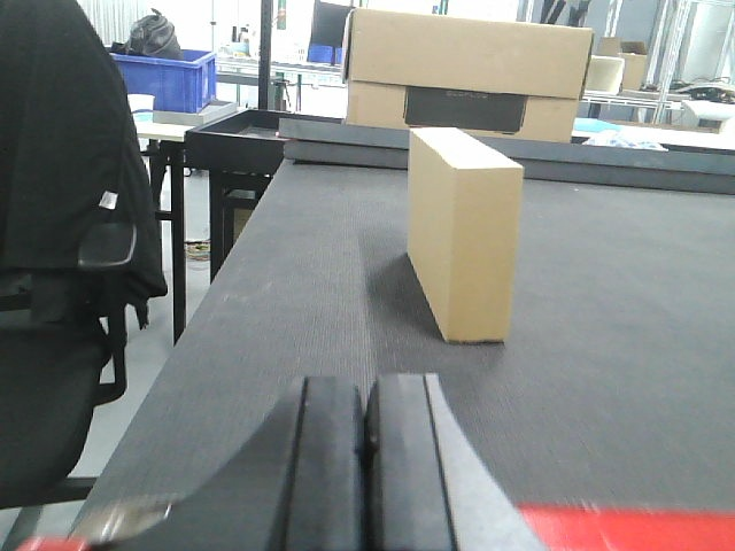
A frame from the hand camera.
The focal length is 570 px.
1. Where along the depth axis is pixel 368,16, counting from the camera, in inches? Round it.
It's 41 in away.
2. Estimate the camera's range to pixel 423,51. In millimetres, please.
Looks like 1067 mm.
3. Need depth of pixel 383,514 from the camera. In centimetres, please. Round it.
Around 7 cm.
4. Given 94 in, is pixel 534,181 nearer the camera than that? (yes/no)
Yes
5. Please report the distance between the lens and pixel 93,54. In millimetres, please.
1058 mm or so.
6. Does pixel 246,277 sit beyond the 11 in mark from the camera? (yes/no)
Yes
